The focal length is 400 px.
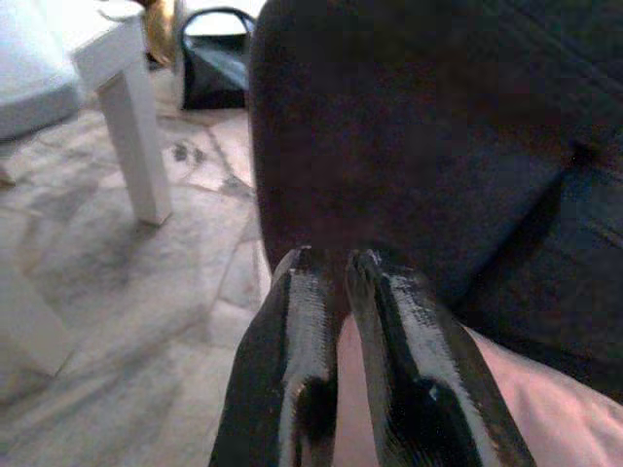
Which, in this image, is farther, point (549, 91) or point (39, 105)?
point (39, 105)

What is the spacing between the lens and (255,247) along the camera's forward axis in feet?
2.468

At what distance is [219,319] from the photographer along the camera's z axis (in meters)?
0.644

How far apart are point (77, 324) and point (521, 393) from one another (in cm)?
61.1

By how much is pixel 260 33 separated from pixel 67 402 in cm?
55.0

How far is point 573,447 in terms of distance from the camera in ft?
0.904

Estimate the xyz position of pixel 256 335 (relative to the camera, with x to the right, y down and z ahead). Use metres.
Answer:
(-0.010, 0.017, 0.065)

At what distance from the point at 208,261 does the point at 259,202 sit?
1.249 ft

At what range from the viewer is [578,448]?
0.902 ft

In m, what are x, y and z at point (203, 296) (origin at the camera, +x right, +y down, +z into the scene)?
(-0.192, 0.108, 0.669)

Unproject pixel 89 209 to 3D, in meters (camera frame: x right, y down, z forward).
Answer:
(-0.449, -0.046, 0.770)

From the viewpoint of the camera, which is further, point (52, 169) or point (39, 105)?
point (52, 169)

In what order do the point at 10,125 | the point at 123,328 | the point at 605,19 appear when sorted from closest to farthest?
1. the point at 605,19
2. the point at 10,125
3. the point at 123,328

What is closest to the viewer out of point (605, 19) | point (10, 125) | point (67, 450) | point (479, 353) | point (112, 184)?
point (479, 353)

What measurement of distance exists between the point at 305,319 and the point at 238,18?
3.145 feet

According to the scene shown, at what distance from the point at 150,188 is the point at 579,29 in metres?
0.653

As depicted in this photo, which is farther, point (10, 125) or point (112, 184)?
point (112, 184)

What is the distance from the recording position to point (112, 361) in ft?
1.888

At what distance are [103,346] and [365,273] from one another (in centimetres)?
62.7

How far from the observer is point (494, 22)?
172 mm

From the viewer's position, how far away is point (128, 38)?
0.479m

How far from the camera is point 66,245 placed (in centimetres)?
71.0

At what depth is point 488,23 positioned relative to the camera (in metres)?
0.173
